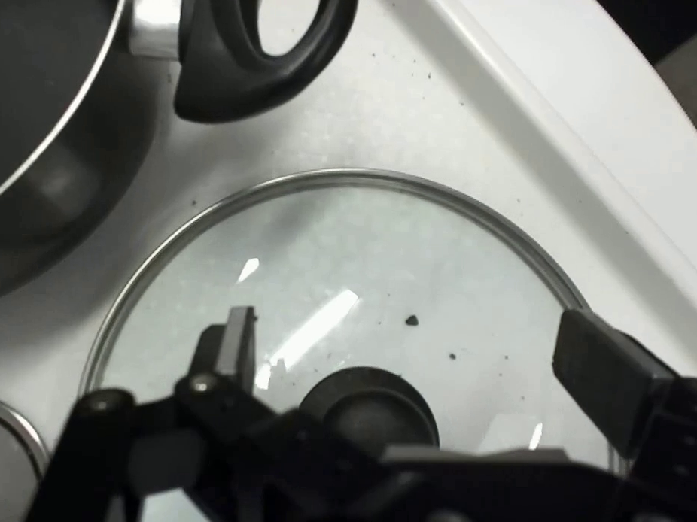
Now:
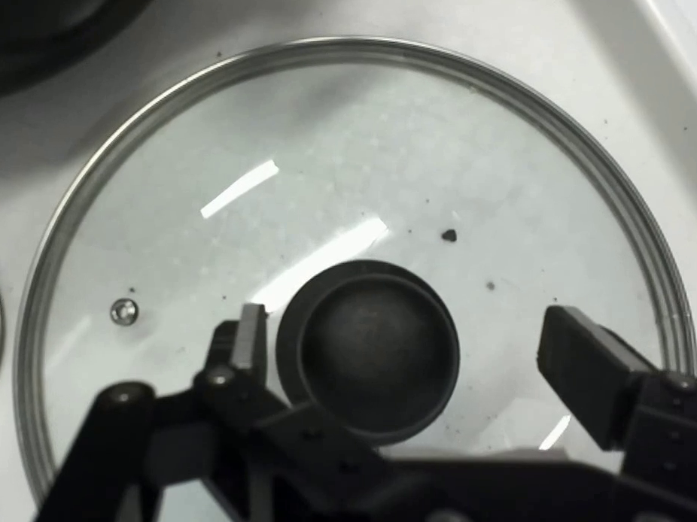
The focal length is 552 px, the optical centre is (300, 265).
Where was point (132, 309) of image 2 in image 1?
hidden
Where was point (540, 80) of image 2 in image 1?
[459, 177]
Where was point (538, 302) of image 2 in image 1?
[493, 361]
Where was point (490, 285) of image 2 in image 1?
[452, 355]
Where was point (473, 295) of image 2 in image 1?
[439, 368]
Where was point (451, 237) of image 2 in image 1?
[413, 322]
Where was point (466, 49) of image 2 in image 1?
[395, 162]
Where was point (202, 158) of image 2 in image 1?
[197, 294]
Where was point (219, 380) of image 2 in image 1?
on the gripper
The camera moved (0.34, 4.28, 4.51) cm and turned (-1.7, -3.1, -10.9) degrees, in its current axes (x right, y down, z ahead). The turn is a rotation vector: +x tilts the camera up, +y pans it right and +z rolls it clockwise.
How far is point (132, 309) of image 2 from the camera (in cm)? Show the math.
Same point in image 1: hidden, so can't triangulate
Estimated depth ~ 22.5 cm
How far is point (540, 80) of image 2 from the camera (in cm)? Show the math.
Same point in image 1: (459, 177)
Lens distortion: small
With the camera's turn undone = (459, 177) rotated by (1.7, 3.1, 10.9) degrees = (508, 194)
Shift in y = 194 - 80 = 114 px
Pixels from centre = 194 - 265 = -71 px
Depth = (focal length * move down - pixels from centre * move ahead) / shift = (552 * 4.28 - (-71) * 4.51) / 114 = (2362.56 - (-320.21)) / 114 = 2682.77 / 114 = 23.5 cm
